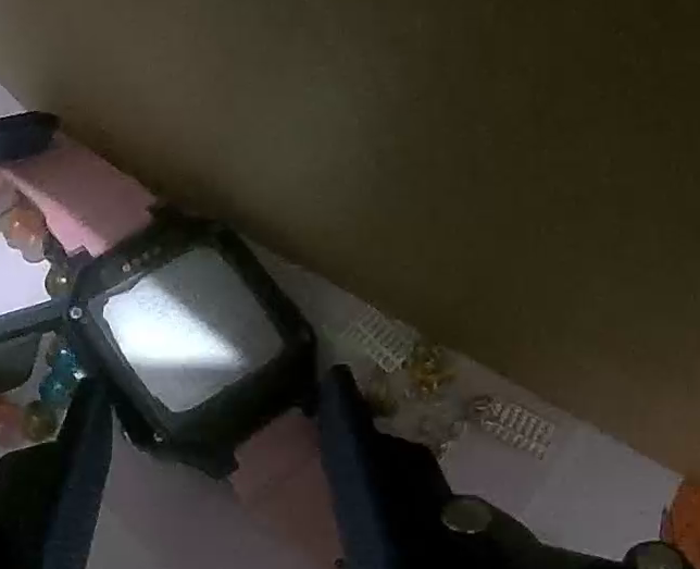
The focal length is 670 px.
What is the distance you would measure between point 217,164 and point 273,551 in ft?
0.249

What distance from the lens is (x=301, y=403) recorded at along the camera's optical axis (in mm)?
128

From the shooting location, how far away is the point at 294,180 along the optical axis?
102 mm

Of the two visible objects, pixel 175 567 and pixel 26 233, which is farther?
pixel 26 233

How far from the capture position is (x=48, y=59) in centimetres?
12.0

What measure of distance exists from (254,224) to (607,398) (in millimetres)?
80

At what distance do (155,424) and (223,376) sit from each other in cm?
1.4

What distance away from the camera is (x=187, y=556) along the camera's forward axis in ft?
0.423

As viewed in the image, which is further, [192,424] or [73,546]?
[192,424]

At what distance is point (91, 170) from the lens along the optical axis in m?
0.179

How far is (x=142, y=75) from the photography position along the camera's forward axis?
9.8 cm

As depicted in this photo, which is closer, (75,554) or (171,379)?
(75,554)

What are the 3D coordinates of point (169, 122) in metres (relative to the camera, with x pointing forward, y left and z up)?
(0.112, 0.031, 0.029)

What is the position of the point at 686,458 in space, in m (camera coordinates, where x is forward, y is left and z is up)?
(0.103, -0.060, -0.030)

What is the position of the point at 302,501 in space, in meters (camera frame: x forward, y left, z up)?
(0.128, 0.008, -0.043)

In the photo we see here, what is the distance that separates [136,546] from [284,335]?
0.060m

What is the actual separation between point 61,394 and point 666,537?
5.41 inches

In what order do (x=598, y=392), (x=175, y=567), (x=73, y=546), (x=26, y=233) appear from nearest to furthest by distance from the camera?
(x=73, y=546), (x=598, y=392), (x=175, y=567), (x=26, y=233)

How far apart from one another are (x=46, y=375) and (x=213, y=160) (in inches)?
3.05

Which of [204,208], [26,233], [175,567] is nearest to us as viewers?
[175,567]

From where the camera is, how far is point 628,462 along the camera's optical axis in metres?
0.116

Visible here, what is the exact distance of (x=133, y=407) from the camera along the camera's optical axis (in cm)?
11.0

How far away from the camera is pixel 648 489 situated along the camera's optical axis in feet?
0.369
